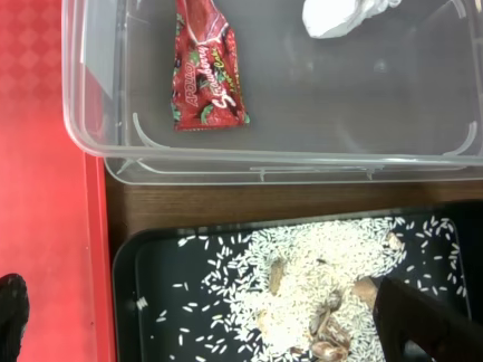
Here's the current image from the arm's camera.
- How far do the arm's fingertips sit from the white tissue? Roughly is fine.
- 24 centimetres.
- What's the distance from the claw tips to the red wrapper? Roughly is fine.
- 20 centimetres in a straight line.
